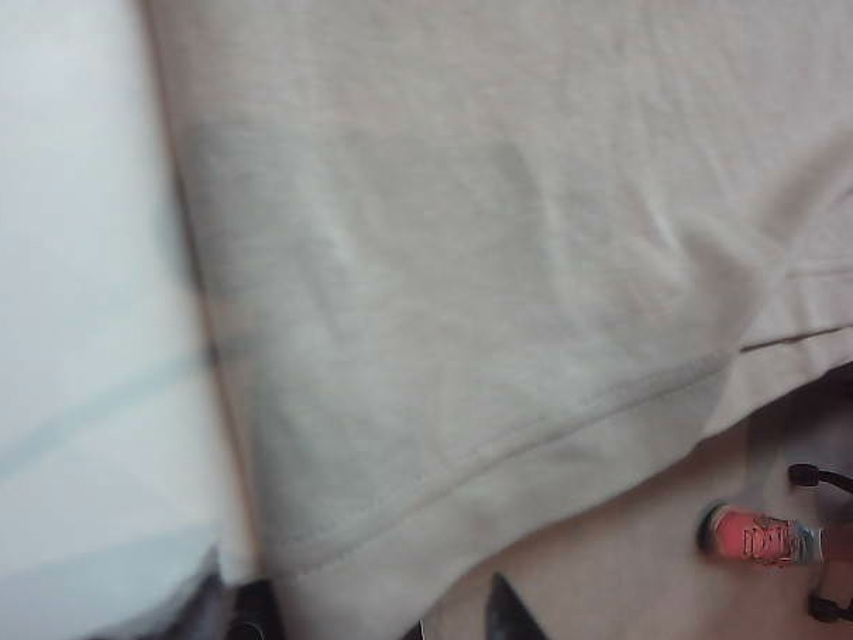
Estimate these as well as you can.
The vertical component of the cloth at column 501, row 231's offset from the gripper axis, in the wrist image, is 0.031 metres up.
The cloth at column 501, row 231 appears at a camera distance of 0.144 metres.
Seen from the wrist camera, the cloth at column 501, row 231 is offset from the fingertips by 0.028 metres right.
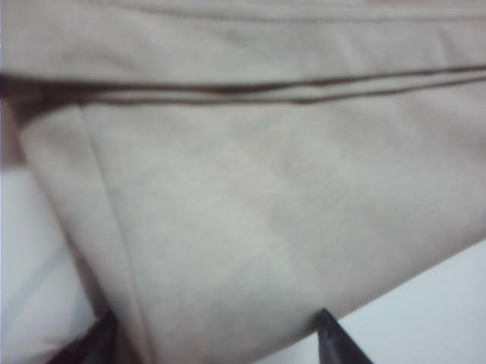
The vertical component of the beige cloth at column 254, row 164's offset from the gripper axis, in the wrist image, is 0.028 metres up.
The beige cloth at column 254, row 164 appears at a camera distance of 0.116 metres.
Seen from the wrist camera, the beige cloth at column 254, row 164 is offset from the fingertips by 0.010 metres right.
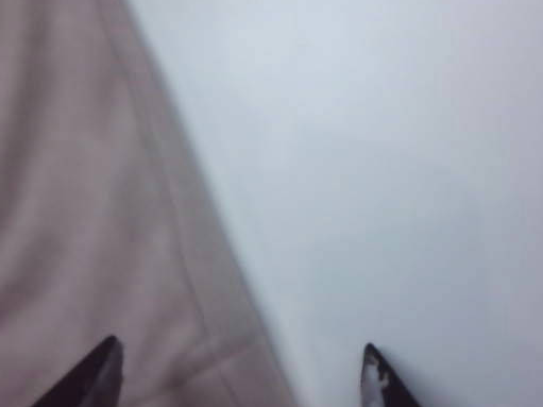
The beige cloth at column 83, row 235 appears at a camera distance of 0.148 metres.
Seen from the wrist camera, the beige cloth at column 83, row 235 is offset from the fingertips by 0.054 metres left.
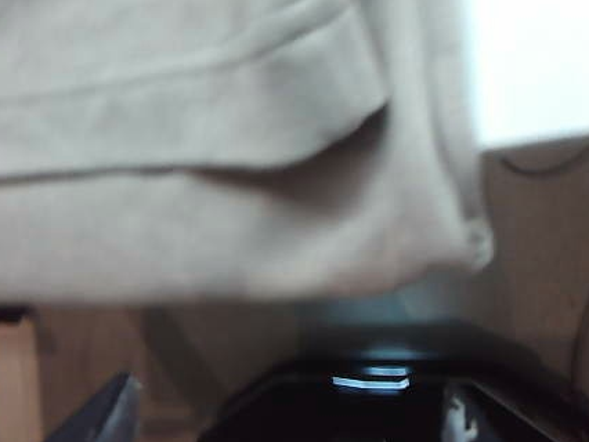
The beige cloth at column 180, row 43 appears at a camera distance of 0.139 metres.
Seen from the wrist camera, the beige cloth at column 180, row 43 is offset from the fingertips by 0.029 metres left.
